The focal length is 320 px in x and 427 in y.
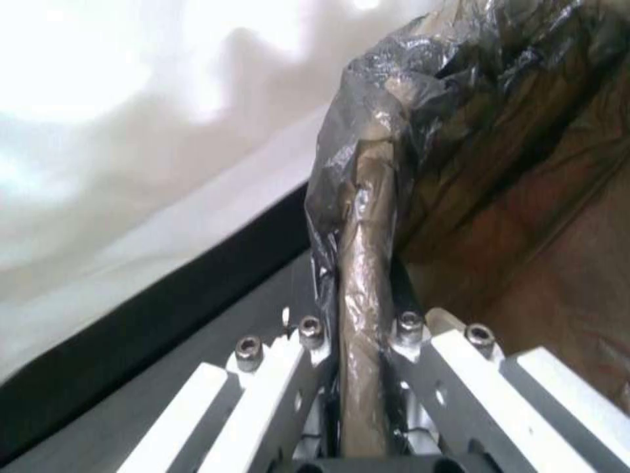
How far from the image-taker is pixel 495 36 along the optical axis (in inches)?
4.85

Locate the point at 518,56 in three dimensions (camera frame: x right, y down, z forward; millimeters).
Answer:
(85, -57, 131)

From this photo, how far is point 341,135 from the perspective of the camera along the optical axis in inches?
4.59

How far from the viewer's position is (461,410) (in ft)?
0.250

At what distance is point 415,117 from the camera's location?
0.116 m

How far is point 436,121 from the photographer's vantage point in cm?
12.2

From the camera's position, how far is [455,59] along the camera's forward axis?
119 millimetres

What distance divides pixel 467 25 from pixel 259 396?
124 mm

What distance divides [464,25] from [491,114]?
0.032 m

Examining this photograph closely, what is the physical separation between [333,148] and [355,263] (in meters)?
0.033

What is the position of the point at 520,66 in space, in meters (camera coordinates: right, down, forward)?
(0.087, -0.055, 0.133)

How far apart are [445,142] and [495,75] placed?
28 mm

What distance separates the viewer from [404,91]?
116mm

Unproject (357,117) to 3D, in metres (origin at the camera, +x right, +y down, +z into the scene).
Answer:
(0.016, -0.033, 0.116)

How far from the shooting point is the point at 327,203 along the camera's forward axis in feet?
0.383

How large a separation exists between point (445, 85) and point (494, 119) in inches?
1.44

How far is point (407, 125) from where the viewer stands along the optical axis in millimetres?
115

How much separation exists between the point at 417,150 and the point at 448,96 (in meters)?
0.019
